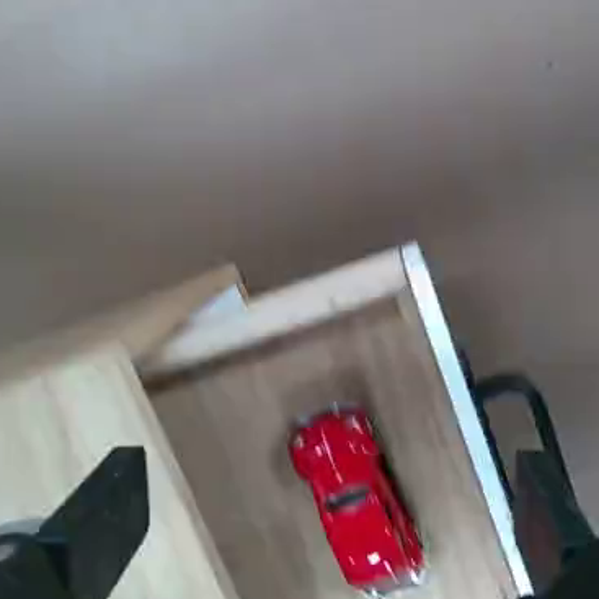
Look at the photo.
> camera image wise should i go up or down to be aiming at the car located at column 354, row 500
down
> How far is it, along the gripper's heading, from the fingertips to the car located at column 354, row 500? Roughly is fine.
172 mm
